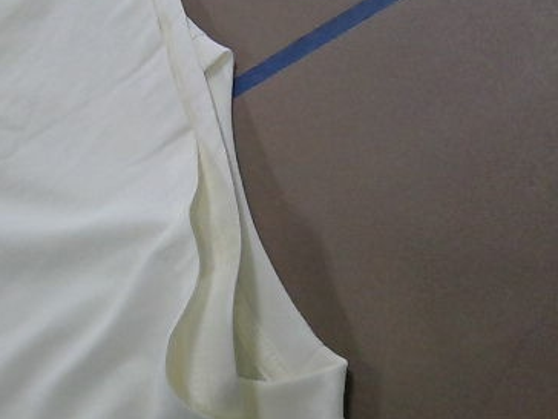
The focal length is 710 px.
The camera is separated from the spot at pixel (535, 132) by 279 mm.
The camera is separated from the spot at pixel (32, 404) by 337 mm.
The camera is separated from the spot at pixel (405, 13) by 321 mm.
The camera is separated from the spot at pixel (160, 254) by 328 mm.
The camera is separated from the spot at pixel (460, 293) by 272 mm.
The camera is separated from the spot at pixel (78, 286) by 344 mm.
